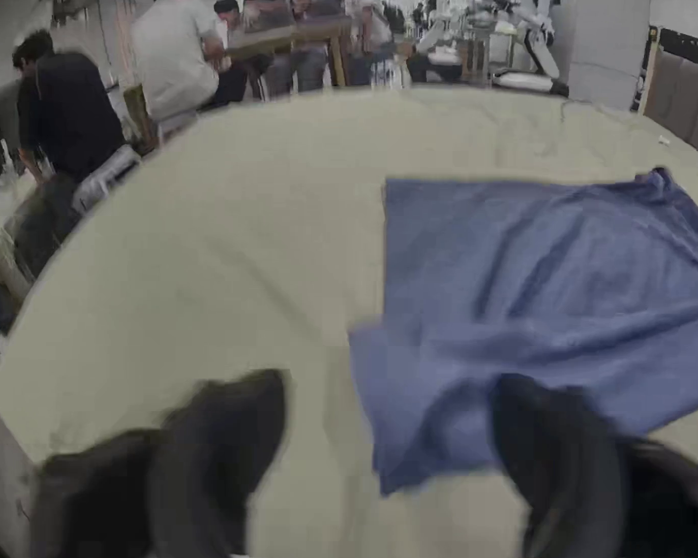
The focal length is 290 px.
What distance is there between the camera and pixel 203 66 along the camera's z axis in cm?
109.3

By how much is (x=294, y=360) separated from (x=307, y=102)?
2.932 feet

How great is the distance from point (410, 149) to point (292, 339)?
40.9 centimetres

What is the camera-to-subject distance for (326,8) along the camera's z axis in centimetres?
130.2

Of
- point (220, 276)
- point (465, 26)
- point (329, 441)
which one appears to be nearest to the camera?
point (329, 441)

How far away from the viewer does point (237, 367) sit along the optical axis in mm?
250

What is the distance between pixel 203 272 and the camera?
341 mm

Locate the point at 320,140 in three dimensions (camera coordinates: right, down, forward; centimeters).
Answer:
(-6.9, -29.9, 57.9)

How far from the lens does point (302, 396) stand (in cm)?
22.6

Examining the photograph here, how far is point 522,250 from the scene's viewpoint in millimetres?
276

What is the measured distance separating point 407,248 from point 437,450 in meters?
0.209

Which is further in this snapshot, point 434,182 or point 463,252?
point 434,182

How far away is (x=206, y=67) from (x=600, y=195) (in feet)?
5.534

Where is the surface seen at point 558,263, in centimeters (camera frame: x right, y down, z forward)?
(22.6, -1.2, 25.8)

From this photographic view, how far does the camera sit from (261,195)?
44.7 centimetres

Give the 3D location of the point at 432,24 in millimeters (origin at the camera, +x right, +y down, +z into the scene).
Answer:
(897, -3024, 2429)

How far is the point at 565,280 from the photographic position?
0.245 m

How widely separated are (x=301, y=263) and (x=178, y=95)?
1419mm

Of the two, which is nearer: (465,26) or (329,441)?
(329,441)

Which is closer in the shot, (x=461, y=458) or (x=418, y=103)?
(x=461, y=458)

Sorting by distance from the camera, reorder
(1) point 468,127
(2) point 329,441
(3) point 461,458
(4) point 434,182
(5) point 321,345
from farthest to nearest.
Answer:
(1) point 468,127 > (4) point 434,182 > (5) point 321,345 > (2) point 329,441 > (3) point 461,458

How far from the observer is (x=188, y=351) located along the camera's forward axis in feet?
0.874

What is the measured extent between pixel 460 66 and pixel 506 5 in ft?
4.979
